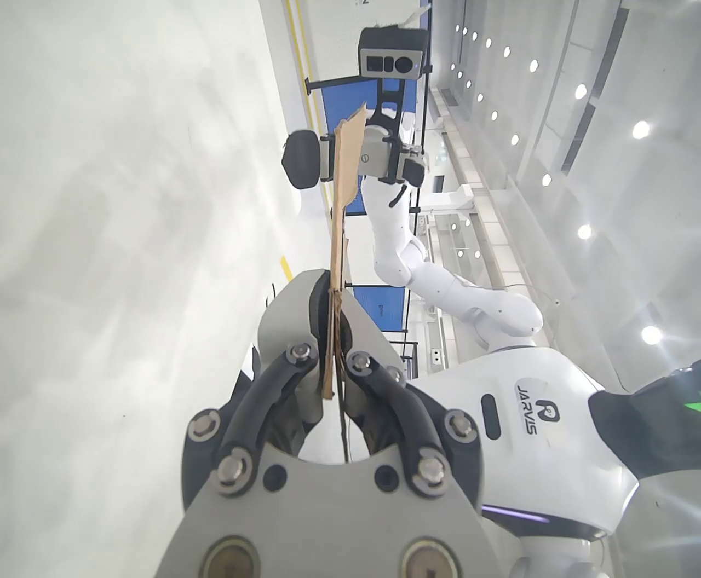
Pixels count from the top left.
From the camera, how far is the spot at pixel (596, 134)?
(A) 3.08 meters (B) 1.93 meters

A

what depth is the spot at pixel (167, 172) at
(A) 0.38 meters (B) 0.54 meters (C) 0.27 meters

C

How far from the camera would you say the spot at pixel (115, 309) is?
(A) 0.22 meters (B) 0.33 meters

A

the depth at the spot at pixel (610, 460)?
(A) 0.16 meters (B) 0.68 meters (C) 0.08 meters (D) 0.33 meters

D

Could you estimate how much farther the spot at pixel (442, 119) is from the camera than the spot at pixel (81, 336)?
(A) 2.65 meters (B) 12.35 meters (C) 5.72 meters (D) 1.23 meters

C

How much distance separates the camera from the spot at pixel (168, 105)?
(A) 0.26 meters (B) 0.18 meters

A

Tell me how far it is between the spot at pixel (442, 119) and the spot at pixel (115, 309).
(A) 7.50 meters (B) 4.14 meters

A

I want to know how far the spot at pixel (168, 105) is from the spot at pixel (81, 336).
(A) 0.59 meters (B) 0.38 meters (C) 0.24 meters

C

